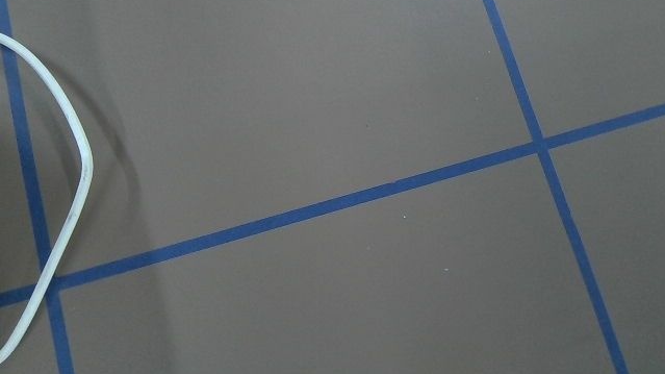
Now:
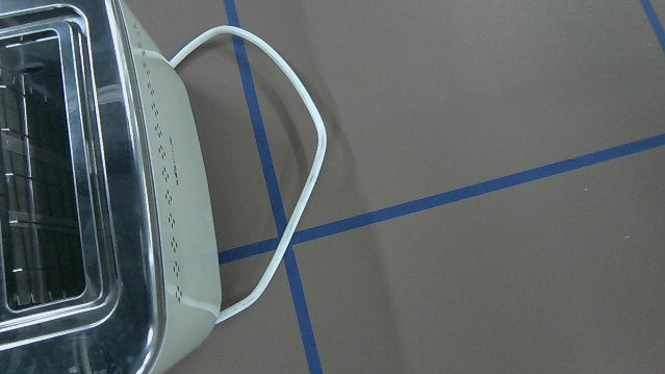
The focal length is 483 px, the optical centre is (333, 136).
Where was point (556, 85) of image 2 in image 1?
[381, 99]
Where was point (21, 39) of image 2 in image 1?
out of view
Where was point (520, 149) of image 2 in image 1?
[335, 173]
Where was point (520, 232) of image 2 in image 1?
[328, 268]
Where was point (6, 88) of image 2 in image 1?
out of view
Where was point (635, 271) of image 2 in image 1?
[453, 309]
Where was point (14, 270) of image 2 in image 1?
out of view
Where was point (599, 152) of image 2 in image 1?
[424, 175]
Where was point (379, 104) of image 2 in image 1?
[174, 122]
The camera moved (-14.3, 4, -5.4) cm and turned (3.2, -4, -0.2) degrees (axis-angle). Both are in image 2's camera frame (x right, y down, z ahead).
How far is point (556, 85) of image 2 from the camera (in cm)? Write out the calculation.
In image 1: (381, 99)
Lens distortion: small
With the camera's turn undone = (381, 99) rotated by (-3.2, 4, 0.2) degrees = (415, 126)
Parallax in x = 415 − 556 = -141 px
Pixels from centre = 415 − 333 = 82 px
Depth = (focal length × move right − pixels from centre × move ahead) ÷ parallax = (483 × (-14.3) − 82 × (-5.4)) ÷ (-141) = (-6906.9 − (-442.8)) ÷ (-141) = -6464.1 ÷ (-141) = 45.8 cm
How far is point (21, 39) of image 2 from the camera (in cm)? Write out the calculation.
In image 1: out of view, so can't triangulate
Depth ≈ 26.5 cm
